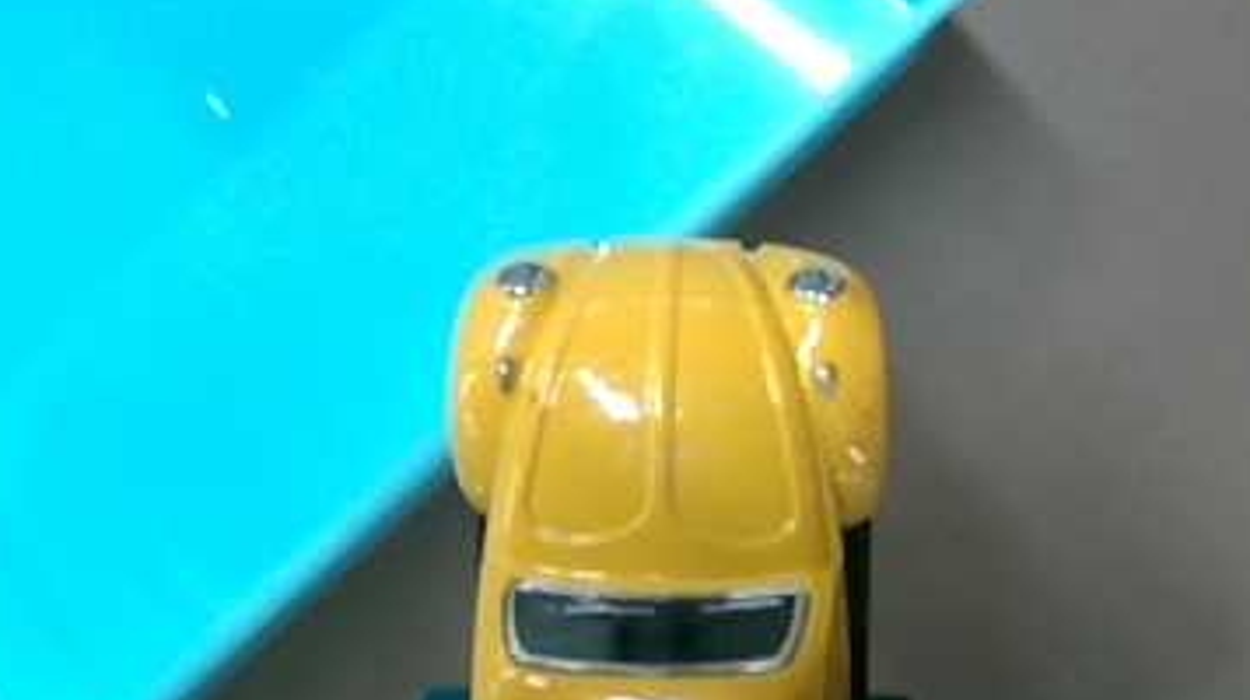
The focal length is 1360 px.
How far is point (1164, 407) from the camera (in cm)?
32.3
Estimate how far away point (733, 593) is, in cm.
13.8
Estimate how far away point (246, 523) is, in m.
0.35
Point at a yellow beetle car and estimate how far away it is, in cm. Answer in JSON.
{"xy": [663, 404], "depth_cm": 14.1}
